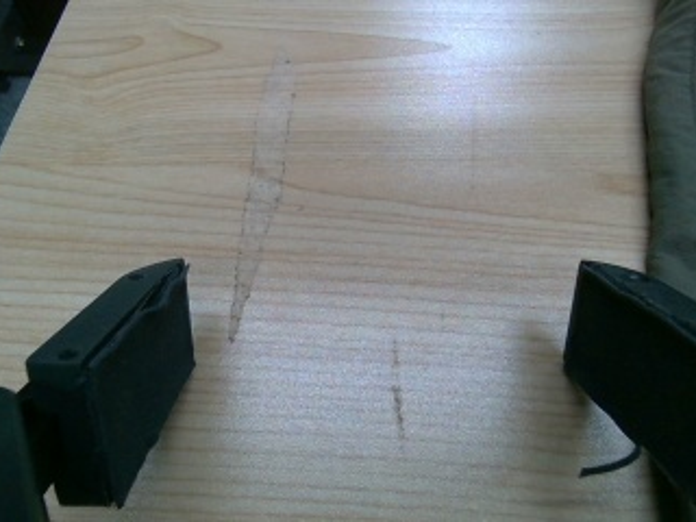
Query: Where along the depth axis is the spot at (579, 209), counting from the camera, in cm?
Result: 12.1
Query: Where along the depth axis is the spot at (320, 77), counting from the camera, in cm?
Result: 14.2
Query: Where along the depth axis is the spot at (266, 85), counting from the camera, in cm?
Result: 14.0
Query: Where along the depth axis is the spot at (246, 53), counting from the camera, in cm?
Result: 14.6
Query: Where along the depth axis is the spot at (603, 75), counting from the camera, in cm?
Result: 14.5
